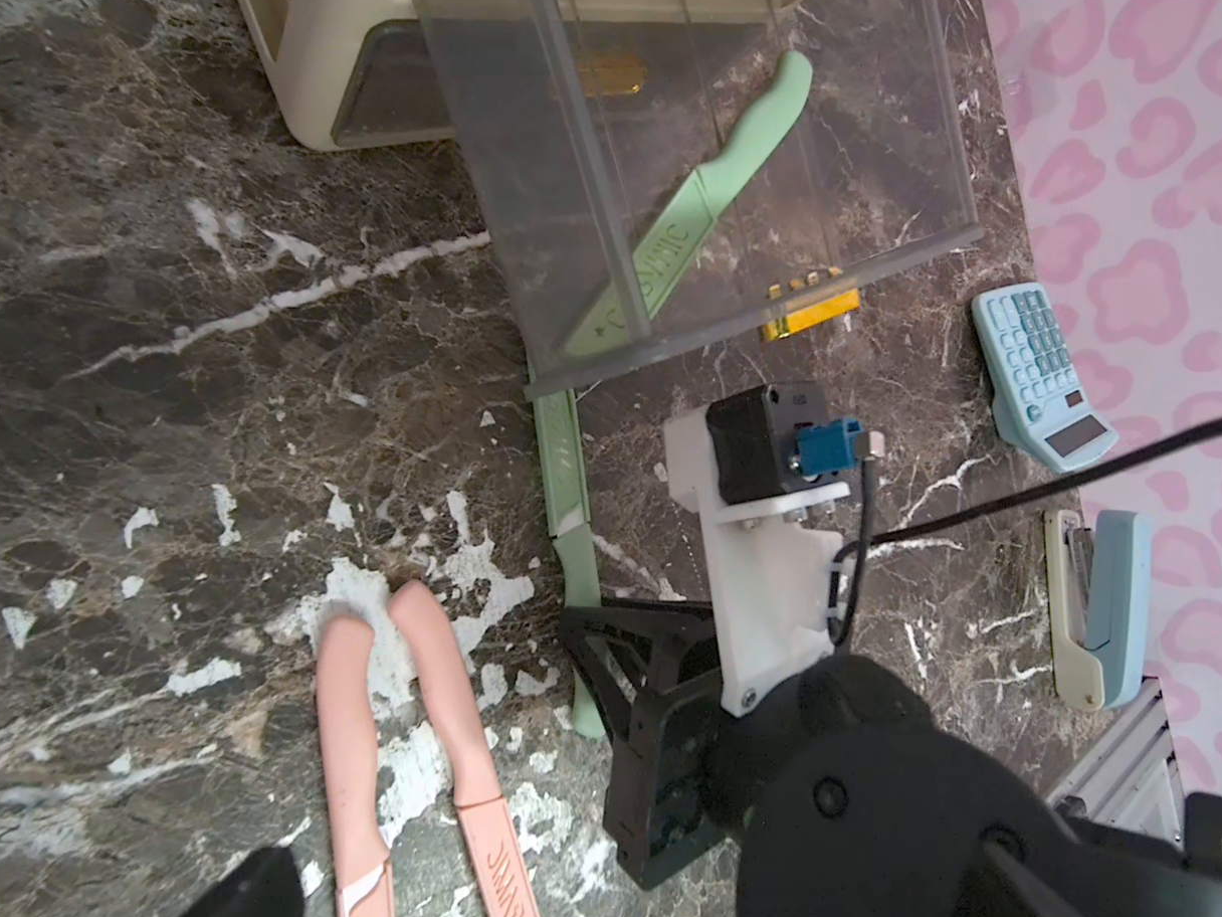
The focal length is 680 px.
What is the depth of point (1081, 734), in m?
0.575
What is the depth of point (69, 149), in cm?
21.8
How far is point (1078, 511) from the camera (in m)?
0.619
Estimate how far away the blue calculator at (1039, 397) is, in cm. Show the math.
Real size ~ 14.7 cm
Opposite edges: (986, 292), (1076, 468)
Size in pixels = sqrt((1076 - 986)**2 + (468 - 292)**2) = 198 px
Depth = focal length * real size / size in pixels = 680 * 14.7 / 198 = 50.5 cm
